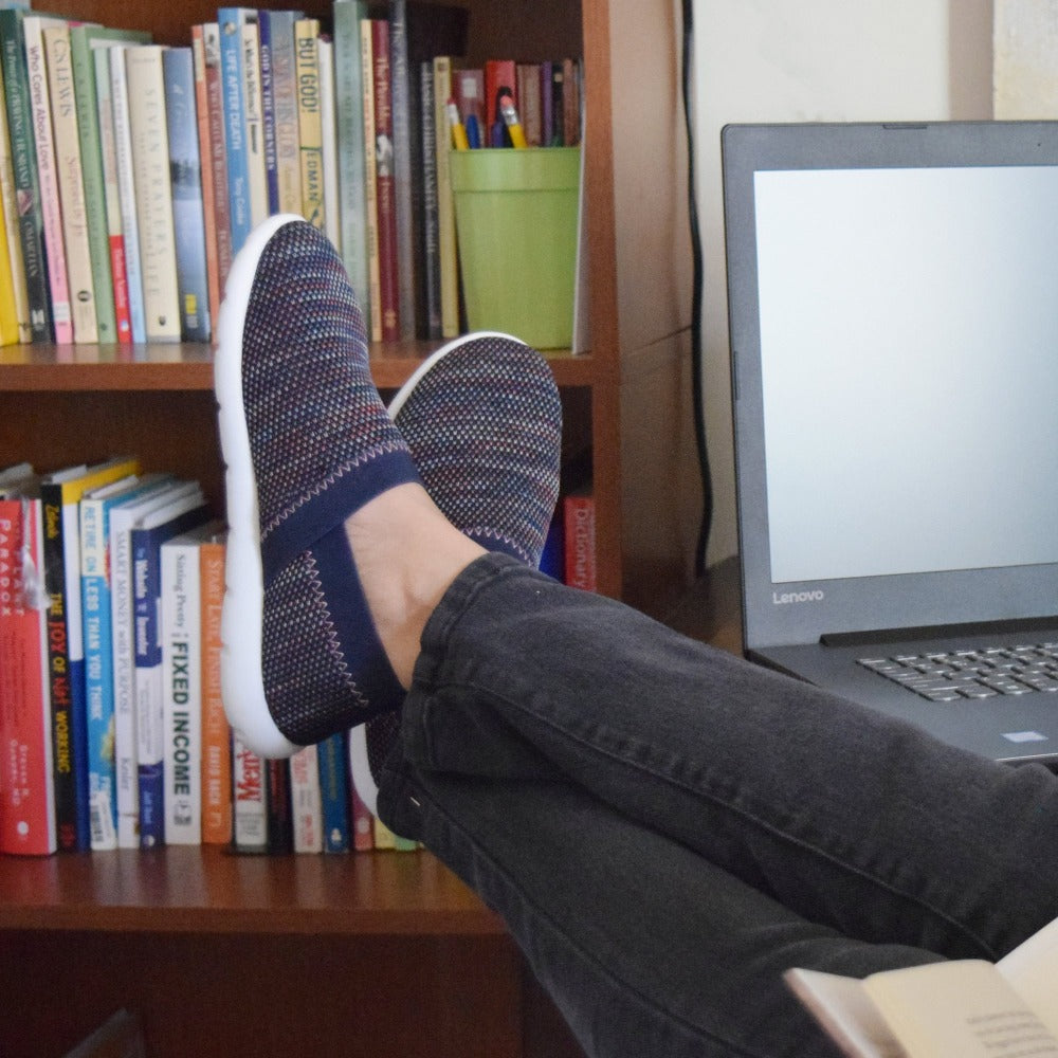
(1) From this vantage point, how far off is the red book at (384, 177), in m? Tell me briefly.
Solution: It's about 1.21 metres away.
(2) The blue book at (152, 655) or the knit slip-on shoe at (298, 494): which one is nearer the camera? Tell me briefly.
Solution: The nearer one is the knit slip-on shoe.
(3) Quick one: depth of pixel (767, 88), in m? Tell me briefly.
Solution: The camera is 1.32 metres from pixel (767, 88).
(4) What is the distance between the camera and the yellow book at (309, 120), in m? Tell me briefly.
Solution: About 1.20 metres.
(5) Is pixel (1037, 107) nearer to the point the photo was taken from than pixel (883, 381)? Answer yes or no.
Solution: no
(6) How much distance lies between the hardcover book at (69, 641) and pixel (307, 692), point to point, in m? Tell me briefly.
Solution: Around 0.25 metres.
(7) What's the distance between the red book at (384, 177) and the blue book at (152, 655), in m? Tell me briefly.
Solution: I get 0.33 metres.
